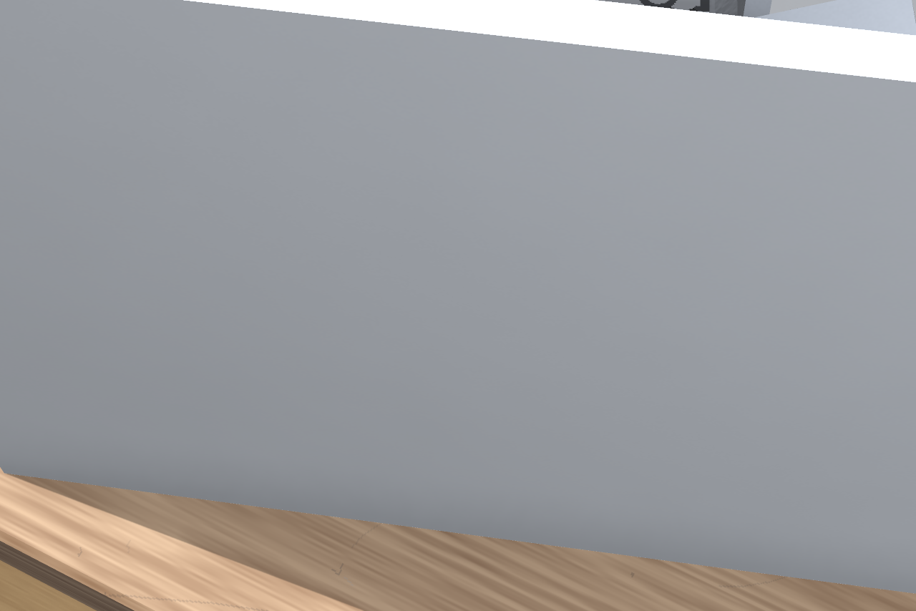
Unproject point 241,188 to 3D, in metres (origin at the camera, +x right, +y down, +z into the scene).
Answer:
(-0.037, -0.020, 0.310)

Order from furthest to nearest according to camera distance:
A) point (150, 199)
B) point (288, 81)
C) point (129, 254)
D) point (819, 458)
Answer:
point (819, 458), point (129, 254), point (150, 199), point (288, 81)

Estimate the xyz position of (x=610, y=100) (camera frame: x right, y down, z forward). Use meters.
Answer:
(0.023, -0.030, 0.269)

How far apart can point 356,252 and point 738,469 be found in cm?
11.2

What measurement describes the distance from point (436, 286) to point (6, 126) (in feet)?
0.268

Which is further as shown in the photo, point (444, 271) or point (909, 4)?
point (909, 4)

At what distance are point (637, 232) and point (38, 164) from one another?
0.338 feet

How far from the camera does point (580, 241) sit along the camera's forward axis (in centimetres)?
31.0

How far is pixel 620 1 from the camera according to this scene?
0.358 meters

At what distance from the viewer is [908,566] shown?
1.415 ft

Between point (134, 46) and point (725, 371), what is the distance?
134 mm

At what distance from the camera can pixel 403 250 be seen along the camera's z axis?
32.2 cm

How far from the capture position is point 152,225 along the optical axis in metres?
0.327

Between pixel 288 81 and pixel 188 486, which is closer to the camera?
pixel 288 81

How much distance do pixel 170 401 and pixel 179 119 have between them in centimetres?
12.4

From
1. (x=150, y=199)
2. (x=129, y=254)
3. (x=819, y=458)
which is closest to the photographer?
(x=150, y=199)

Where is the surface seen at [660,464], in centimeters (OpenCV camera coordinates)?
(4.4, 3.5, 39.6)

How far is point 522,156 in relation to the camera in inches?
11.30

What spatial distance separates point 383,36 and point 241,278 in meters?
0.091

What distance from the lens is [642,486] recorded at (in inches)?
16.10

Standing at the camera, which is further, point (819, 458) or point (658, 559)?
point (658, 559)

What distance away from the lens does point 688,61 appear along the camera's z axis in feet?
0.843

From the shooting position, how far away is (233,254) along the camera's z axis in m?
0.333
